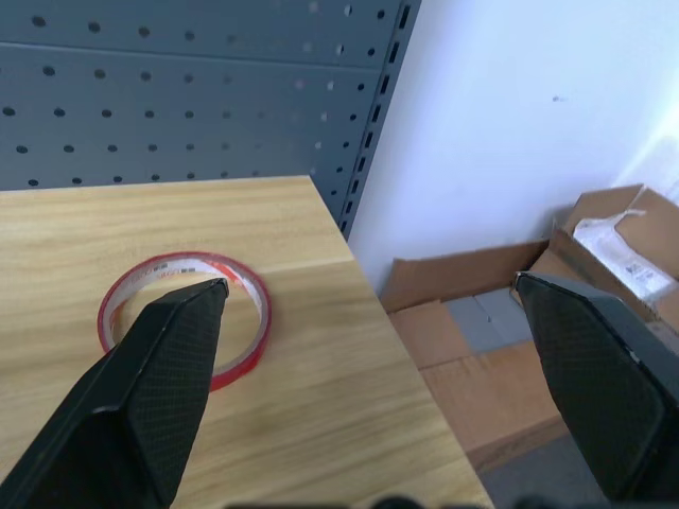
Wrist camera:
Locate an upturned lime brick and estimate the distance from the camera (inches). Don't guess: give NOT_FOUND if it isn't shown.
NOT_FOUND
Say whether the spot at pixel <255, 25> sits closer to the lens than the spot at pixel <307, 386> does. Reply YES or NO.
NO
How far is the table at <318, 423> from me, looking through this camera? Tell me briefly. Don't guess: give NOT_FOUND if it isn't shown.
The table at <318, 423> sits about 8.1 inches away.
